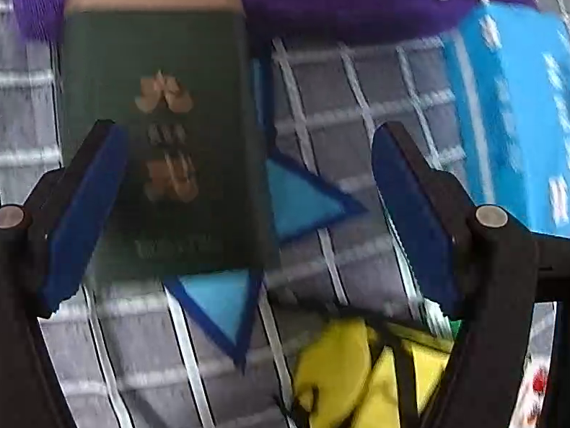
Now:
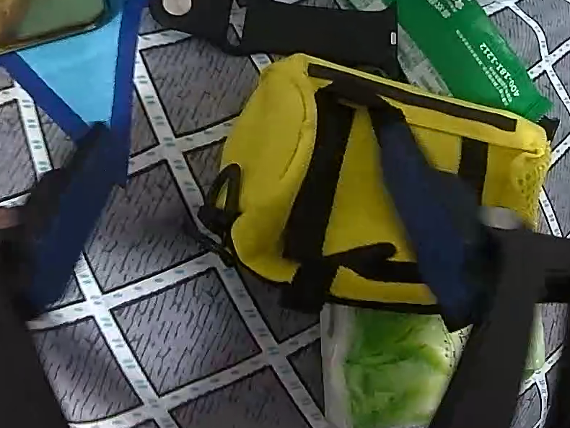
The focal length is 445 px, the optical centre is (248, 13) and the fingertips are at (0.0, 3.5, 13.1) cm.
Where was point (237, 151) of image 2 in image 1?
[318, 372]
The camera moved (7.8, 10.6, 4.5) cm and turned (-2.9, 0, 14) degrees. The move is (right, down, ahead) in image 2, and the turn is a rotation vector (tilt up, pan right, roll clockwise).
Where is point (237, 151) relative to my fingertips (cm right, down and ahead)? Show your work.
Match in image 1: (318, 372)
Lens distortion: too large to triangulate
Depth by eye ≈ 12.4 cm
Right of the camera ≈ -0.3 cm
Down from the camera ≈ 4.0 cm
From the fingertips = (right, down, depth) − fingertips = (-0.3, 4.0, 12.4) − (0.0, 3.5, 13.1) = (-0.3, 0.5, -0.7) cm
Between the fingers? yes
